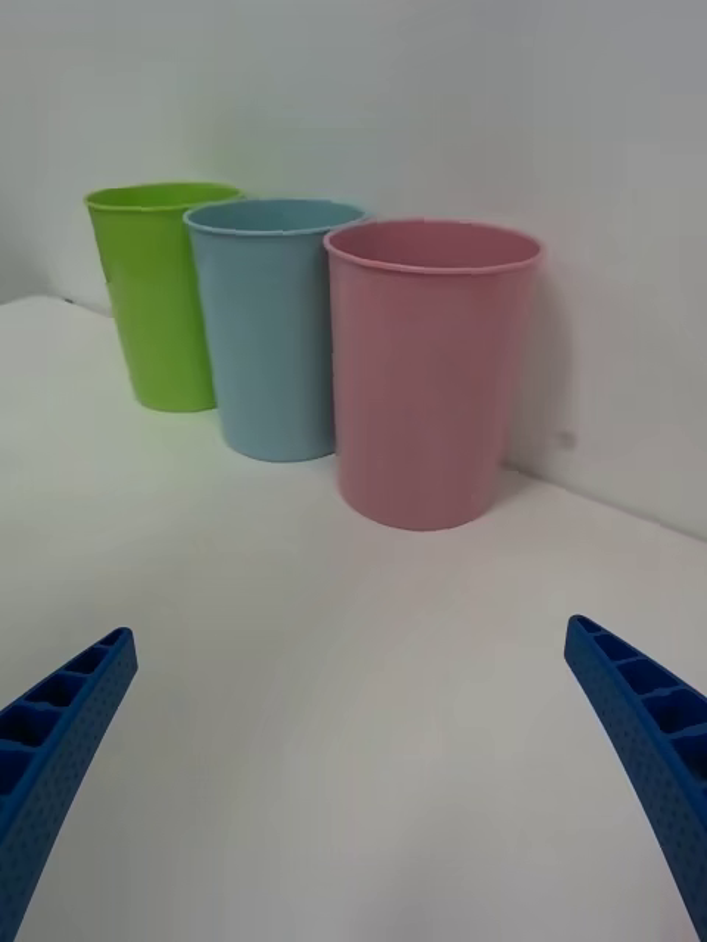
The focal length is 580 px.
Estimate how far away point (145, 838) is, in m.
0.295
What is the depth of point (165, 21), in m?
0.599
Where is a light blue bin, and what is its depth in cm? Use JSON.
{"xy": [264, 286], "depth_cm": 47.3}
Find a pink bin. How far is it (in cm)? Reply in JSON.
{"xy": [427, 342], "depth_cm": 39.8}
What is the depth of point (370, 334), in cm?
41.2
